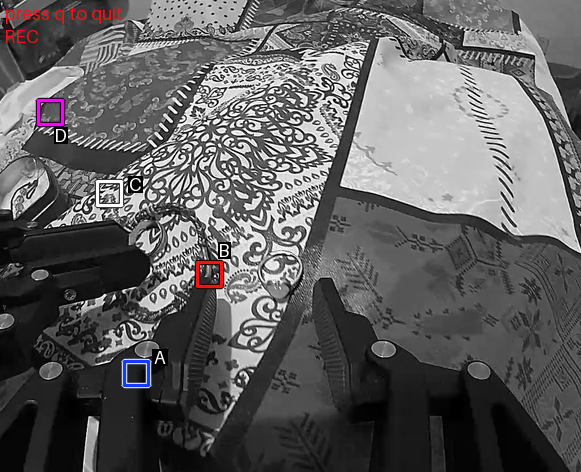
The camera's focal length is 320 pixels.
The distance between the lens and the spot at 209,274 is 5.3 inches.
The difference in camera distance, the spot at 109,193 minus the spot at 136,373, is 4.0 inches.
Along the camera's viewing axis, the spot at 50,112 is 11.2 inches out.
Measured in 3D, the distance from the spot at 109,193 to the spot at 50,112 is 9.5 inches.
